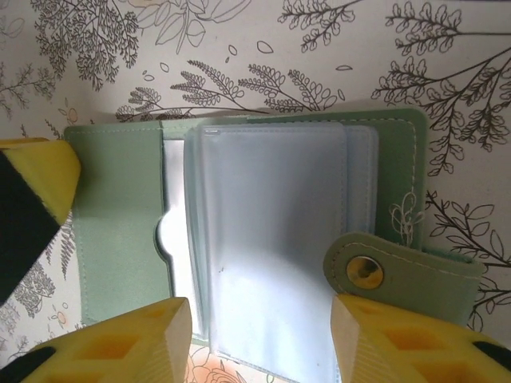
Laterally, the stitched strap seen at 435,286 lies away from the gripper tips by 4 cm right.
Using the gripper's own axes, the move from the fingertips to the card holder seen at 275,191 is 1 cm right, 3 cm up and 3 cm forward.
